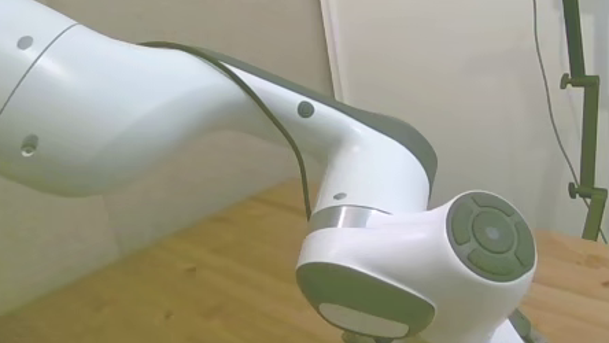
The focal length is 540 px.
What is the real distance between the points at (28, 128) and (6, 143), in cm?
1.6
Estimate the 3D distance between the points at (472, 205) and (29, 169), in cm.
28.5
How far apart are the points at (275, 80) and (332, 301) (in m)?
0.18
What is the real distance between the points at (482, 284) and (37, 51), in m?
0.32
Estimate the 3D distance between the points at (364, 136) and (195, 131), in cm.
13.9
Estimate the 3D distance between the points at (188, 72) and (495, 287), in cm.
26.1
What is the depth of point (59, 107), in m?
0.31
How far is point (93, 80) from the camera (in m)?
0.33
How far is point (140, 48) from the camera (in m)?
0.37
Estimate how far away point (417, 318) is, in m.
0.39
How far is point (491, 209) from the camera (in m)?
0.39
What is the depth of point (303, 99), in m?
0.45
